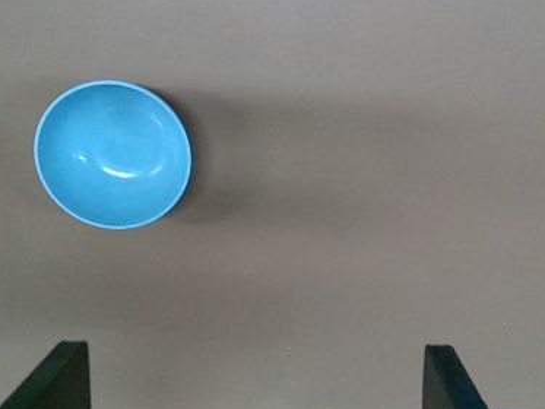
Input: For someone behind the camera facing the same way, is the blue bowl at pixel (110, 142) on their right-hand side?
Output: no
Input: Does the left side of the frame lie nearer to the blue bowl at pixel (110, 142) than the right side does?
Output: yes
